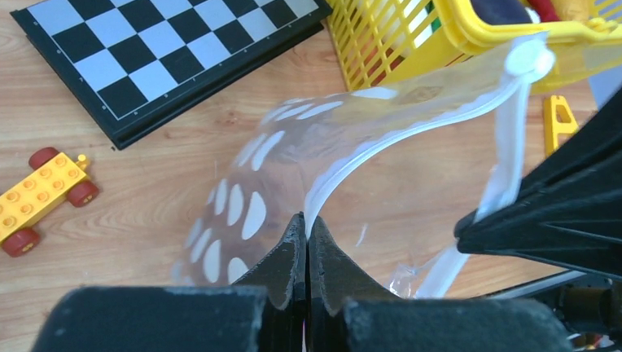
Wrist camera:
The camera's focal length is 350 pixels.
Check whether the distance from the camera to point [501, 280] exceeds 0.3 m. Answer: yes
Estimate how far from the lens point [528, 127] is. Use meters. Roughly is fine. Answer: 0.59
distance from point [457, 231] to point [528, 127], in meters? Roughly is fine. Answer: 0.52
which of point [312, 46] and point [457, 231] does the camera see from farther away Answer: point [312, 46]
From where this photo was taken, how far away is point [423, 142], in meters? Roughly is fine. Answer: 0.51
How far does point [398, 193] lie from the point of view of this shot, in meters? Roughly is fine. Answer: 0.48
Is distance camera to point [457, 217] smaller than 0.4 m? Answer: no
